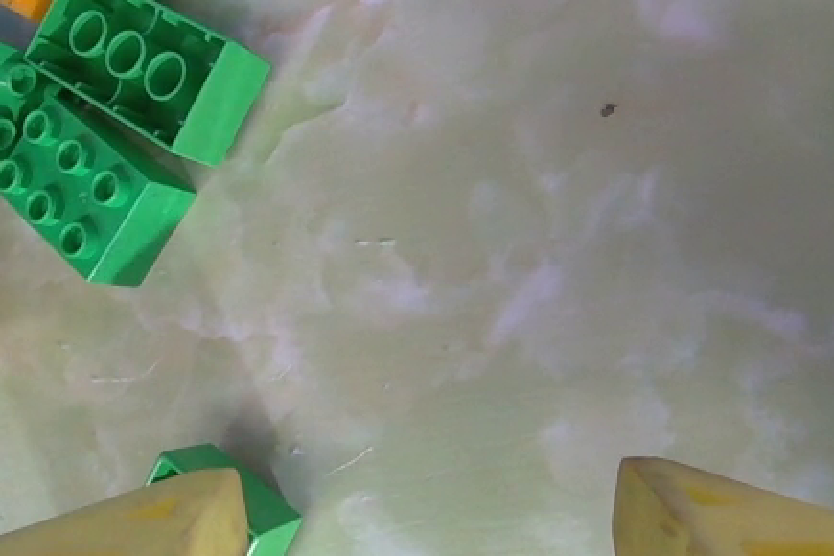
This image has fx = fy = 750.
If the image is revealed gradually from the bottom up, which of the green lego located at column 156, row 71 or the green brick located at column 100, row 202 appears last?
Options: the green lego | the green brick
the green lego

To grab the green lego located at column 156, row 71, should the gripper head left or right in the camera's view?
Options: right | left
left

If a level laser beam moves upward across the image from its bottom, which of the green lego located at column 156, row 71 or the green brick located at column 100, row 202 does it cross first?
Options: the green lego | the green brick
the green brick

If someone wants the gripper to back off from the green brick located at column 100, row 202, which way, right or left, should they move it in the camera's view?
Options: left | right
right

